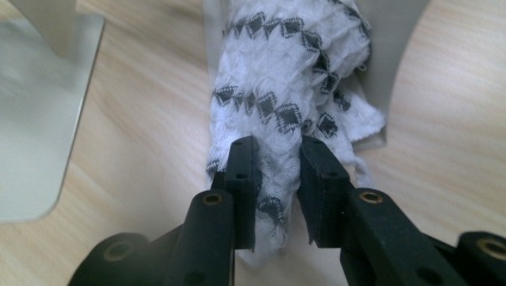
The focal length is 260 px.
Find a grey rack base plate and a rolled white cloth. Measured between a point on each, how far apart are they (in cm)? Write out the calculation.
Grey rack base plate: at (42, 113), depth ≈ 14.3 cm
Rolled white cloth: at (281, 89), depth ≈ 8.9 cm
Offset in the image plane ≈ 12.7 cm
Depth offset = 14.3 − 8.9 = 5.4 cm
Straight-line distance = √(offset in the image plane² + depth offset²) = √(12.7² + 5.4²) = 13.8 cm
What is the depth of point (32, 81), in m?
0.153
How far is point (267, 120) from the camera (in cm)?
9.0
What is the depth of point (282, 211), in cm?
8.7
